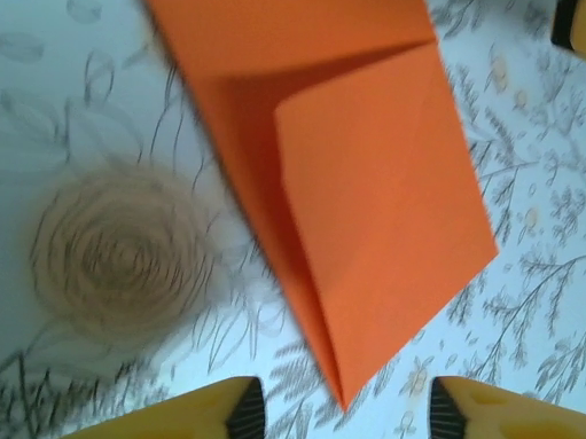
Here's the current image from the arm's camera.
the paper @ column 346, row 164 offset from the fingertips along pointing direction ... 6 centimeters
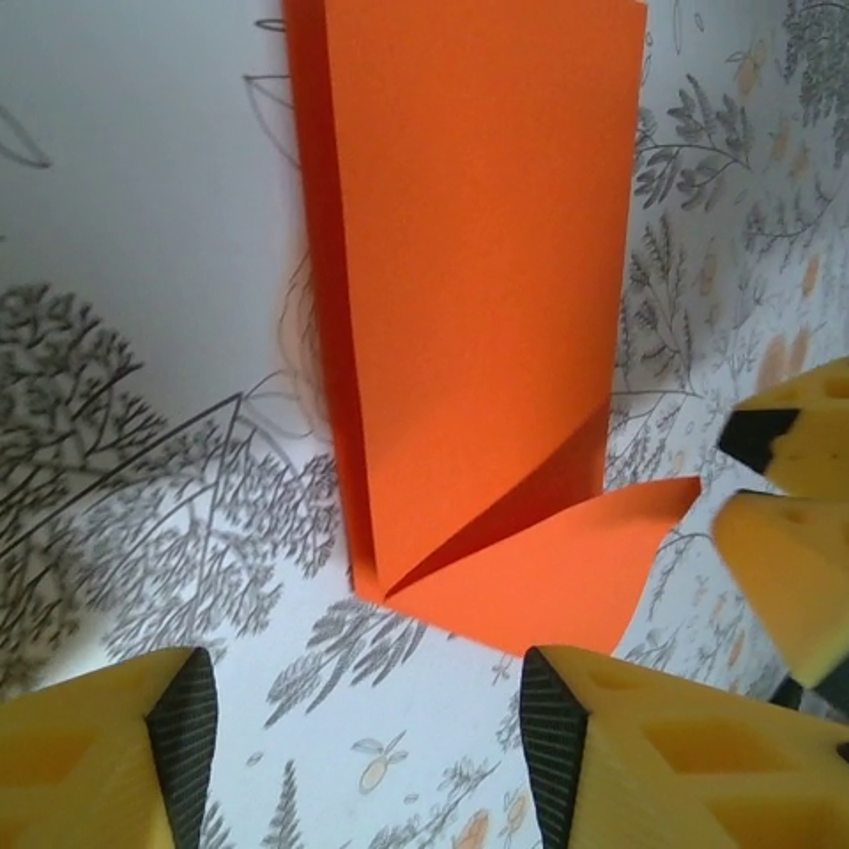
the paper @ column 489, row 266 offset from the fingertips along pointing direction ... 7 centimeters
